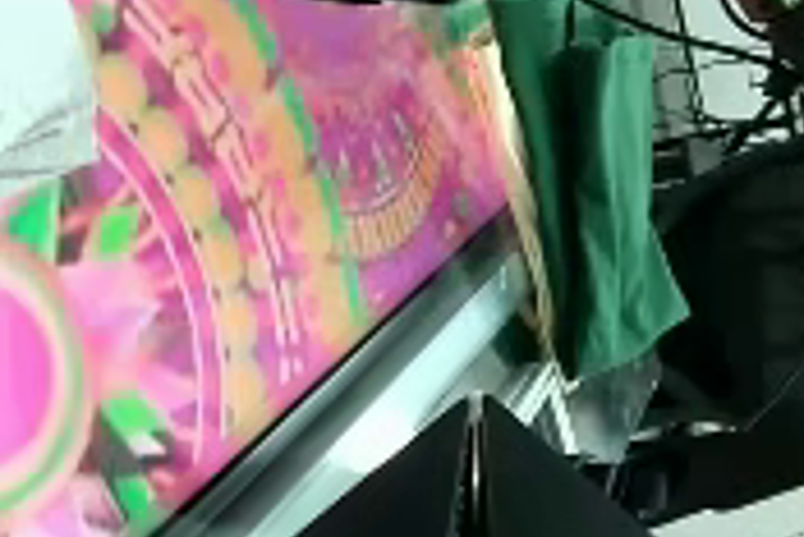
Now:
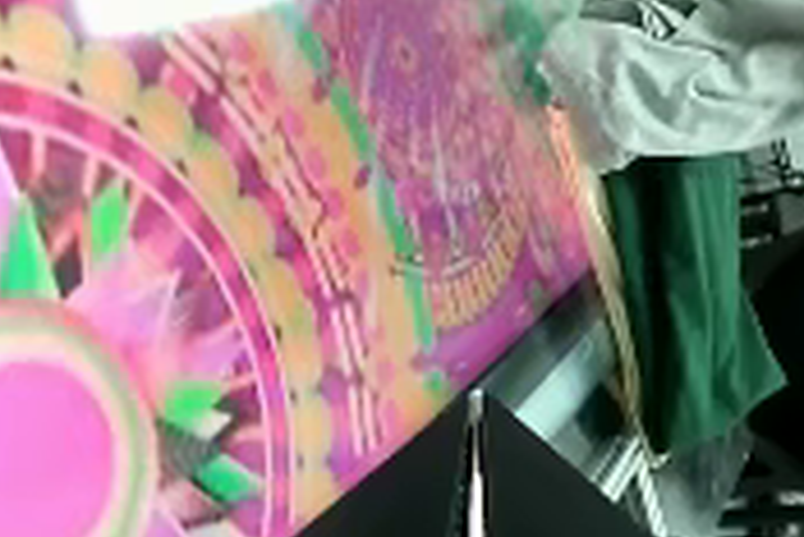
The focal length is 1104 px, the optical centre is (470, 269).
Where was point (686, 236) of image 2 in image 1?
[599, 172]
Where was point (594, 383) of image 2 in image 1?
[510, 311]
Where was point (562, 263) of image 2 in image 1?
[479, 197]
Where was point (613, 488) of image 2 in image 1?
[525, 413]
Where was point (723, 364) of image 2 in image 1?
[631, 296]
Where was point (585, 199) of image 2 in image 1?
[502, 137]
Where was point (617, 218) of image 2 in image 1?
[534, 156]
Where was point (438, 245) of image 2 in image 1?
[360, 177]
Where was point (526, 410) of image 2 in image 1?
[444, 337]
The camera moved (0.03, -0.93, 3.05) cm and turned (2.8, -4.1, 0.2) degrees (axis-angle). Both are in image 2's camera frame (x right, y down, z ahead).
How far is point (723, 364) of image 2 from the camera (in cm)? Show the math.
Same point in image 1: (631, 296)
Lens distortion: small
Corrected for the turn = (631, 296) rotated by (-2.8, 4.1, -0.2) degrees = (713, 350)
Disparity in y = 350 − 364 = -14 px
Pixels from centre = 350 − 269 = 81 px
Depth = (focal length × move down − pixels from centre × move ahead) / disparity = (1104 × (-0.93) − 81 × 3.05) / (-14) = (-1026.72 − 247.05) / (-14) = -1273.77 / (-14) = 91.0 cm
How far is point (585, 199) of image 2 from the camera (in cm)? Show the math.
Same point in image 1: (502, 137)
Lens distortion: small
Corrected for the turn = (502, 137) rotated by (-2.8, 4.1, -0.2) degrees = (581, 191)
Disparity in y = 191 − 199 = -8 px, too small to triangulate
Estimated depth ≈ 84.6 cm
